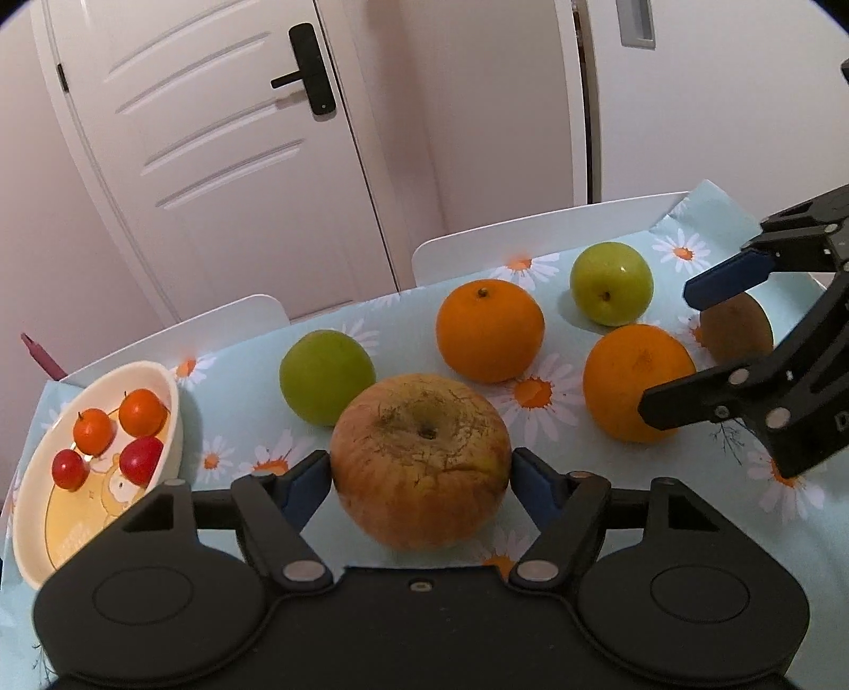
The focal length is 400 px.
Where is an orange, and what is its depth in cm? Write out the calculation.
Location: (491, 327)
Opposite edges: (435, 331), (544, 331)
Span in the image = 544 − 435 = 109 px
True span ≈ 5.9 cm
Depth = focal length × true span ÷ span in the image = 400 × 5.9 ÷ 109 = 21.7 cm
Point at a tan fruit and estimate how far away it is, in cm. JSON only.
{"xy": [419, 449], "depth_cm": 12.7}
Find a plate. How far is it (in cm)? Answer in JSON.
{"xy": [107, 494], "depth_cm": 20.6}
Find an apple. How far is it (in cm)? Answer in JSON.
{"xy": [611, 281], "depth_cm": 20.8}
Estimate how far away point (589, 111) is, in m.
0.295
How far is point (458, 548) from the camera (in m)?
0.158
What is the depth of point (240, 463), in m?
0.215
